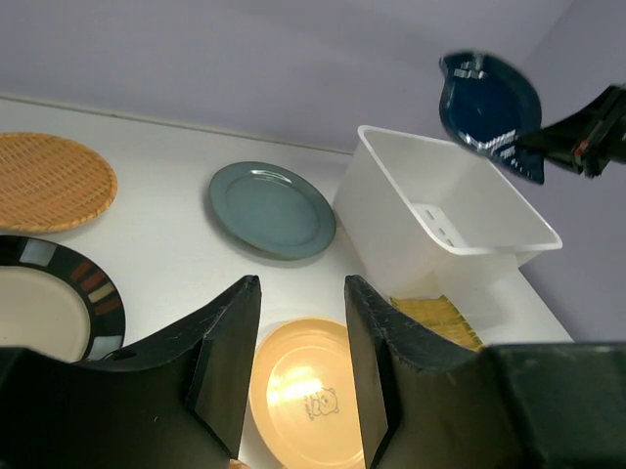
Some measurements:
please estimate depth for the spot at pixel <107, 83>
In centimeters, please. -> 62.3cm
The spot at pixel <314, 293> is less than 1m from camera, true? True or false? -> True
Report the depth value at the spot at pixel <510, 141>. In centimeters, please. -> 50.6cm
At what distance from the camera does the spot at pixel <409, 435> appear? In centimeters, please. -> 6.1cm
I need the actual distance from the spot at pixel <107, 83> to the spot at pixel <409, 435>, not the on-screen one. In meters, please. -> 0.727m
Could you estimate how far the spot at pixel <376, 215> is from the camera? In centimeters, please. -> 57.3cm
